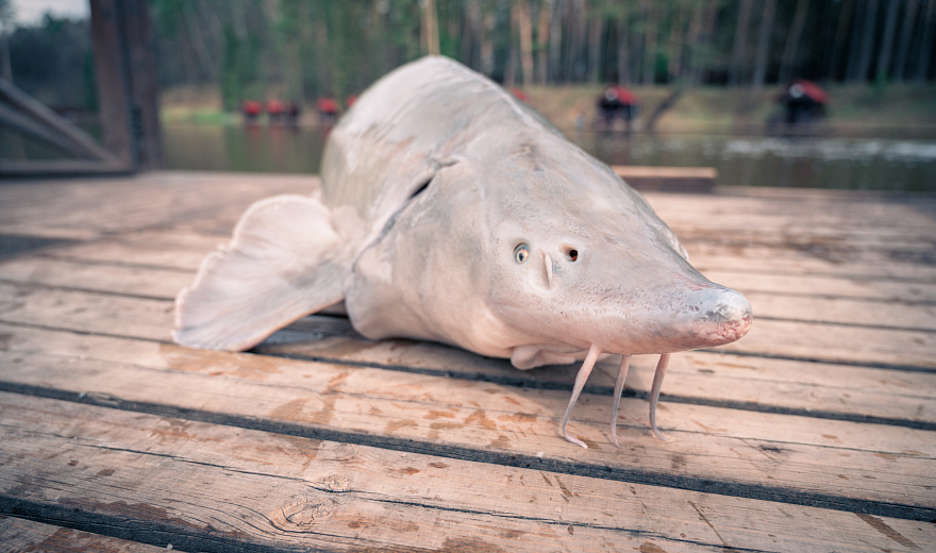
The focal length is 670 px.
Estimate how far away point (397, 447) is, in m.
0.414
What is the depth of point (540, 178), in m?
0.461
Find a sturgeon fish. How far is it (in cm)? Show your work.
Pixel: (463, 244)
Endpoints: (241, 218), (748, 303)
Apparent span = √((748 − 241)² + (303 − 218)²) = 514 px
Real span ≈ 38.0 cm
Distance from the camera = focal length × real span ÷ apparent span = 670 × 38.0 ÷ 514 = 49.5 cm
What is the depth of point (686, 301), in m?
0.349
